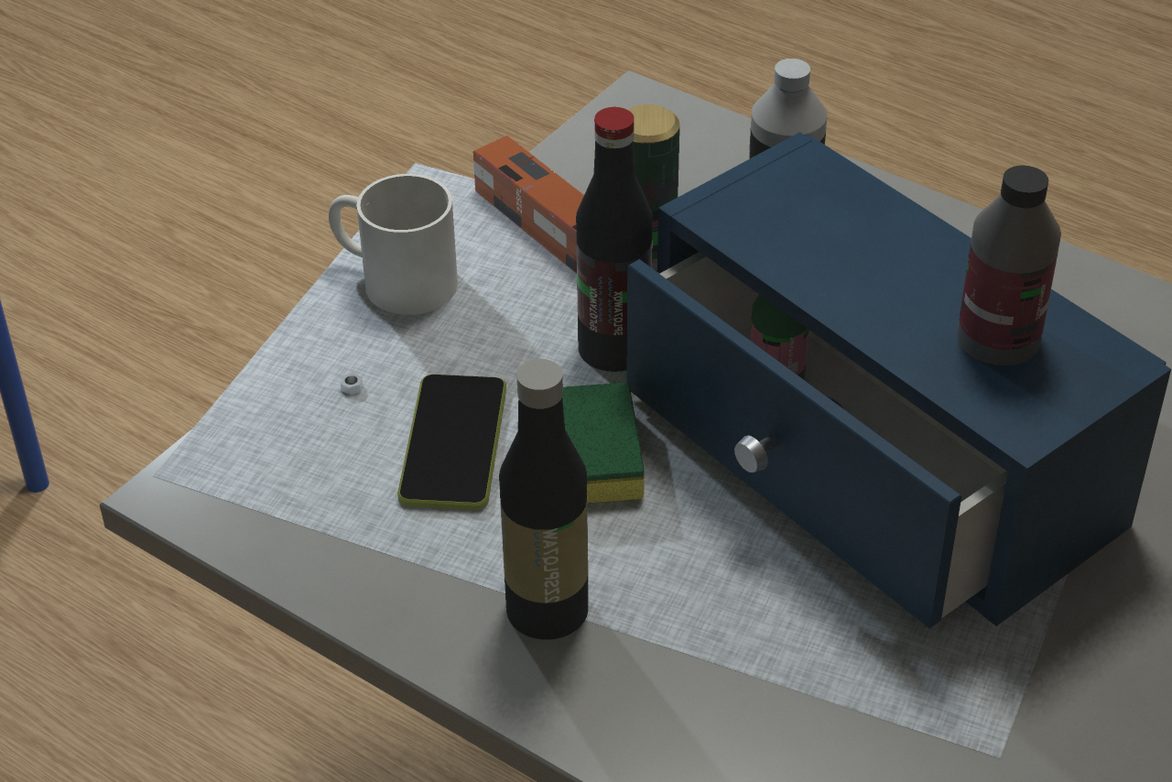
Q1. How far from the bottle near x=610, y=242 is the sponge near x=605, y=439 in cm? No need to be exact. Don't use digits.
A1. Fifteen centimetres.

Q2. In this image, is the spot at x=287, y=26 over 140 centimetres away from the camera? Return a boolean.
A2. True

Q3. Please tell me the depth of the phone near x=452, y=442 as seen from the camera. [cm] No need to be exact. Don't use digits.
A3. One hundred sixty-one centimetres.

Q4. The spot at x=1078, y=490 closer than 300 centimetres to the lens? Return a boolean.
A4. True

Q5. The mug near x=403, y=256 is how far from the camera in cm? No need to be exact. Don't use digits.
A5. One hundred sixty-nine centimetres.

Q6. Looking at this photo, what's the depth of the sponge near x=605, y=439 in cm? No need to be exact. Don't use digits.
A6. One hundred fifty-seven centimetres.

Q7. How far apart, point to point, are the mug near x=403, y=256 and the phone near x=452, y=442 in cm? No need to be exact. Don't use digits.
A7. Eighteen centimetres.

